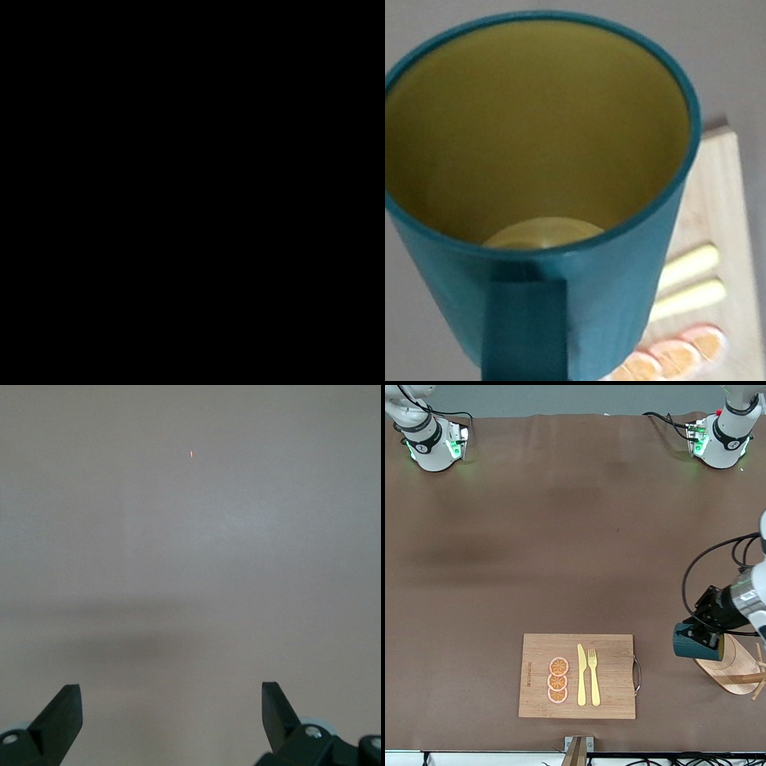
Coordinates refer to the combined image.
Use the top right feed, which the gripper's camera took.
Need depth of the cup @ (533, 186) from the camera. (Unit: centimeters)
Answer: Maybe 19.4 centimeters.
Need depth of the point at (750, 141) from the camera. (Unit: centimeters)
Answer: Maybe 49.6 centimeters.
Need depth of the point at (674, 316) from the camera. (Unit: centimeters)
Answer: Maybe 54.0 centimeters.
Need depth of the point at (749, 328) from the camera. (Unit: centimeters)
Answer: Maybe 56.9 centimeters.
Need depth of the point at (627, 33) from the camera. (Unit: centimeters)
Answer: Maybe 14.6 centimeters.
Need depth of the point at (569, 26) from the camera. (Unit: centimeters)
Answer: Maybe 15.3 centimeters.
